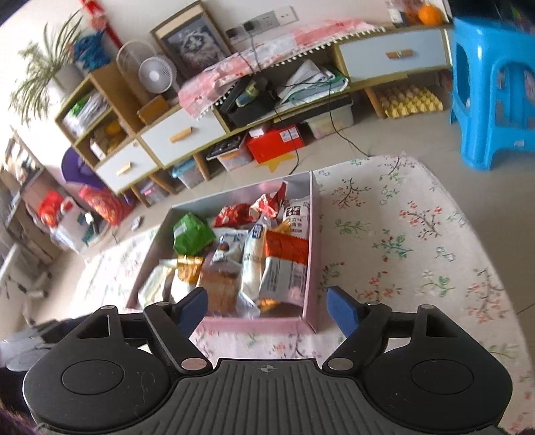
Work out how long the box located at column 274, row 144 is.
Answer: approx. 22.0 centimeters
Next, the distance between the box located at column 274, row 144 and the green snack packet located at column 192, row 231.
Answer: approx. 79.5 centimeters
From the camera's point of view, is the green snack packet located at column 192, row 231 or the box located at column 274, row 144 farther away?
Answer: the box
